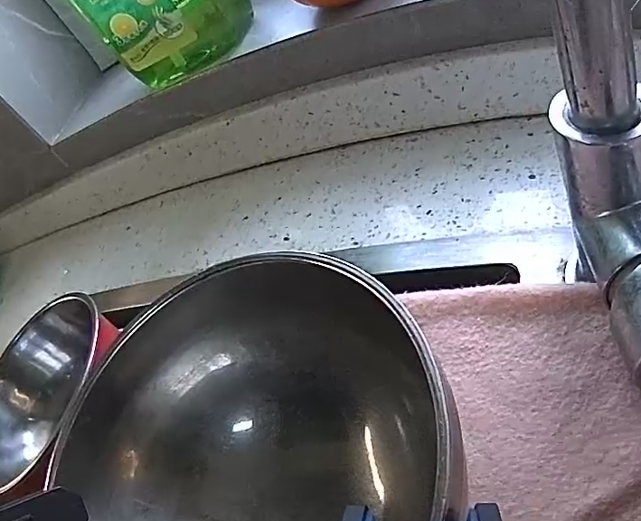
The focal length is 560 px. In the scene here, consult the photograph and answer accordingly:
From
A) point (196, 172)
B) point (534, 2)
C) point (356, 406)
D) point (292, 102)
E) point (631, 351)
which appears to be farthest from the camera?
point (196, 172)

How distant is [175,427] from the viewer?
0.196 meters

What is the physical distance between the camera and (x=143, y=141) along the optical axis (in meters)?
0.438

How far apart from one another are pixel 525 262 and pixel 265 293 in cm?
13.3

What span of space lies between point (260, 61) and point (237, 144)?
0.230ft

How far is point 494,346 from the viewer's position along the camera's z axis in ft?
0.653

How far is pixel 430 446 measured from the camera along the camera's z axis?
0.144m

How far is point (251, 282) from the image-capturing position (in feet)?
0.620

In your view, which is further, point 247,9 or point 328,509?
point 247,9

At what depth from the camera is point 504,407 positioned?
18.2 centimetres

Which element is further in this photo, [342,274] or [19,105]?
[19,105]

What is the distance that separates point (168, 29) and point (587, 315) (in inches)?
12.10

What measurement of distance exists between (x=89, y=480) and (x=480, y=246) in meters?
0.207

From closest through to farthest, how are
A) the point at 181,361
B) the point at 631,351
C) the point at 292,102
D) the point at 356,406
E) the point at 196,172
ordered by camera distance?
1. the point at 631,351
2. the point at 356,406
3. the point at 181,361
4. the point at 292,102
5. the point at 196,172

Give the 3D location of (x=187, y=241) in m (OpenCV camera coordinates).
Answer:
(-0.099, -0.017, 0.408)

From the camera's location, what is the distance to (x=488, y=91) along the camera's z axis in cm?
31.4

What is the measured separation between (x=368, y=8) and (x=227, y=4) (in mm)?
102

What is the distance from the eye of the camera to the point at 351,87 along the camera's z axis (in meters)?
0.340

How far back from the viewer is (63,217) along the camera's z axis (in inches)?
20.84

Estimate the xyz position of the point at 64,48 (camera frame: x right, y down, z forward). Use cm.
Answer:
(-25.6, -21.7, 48.4)

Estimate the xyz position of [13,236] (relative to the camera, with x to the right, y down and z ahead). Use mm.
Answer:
(-358, -44, 582)

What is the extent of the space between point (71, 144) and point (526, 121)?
0.372 metres
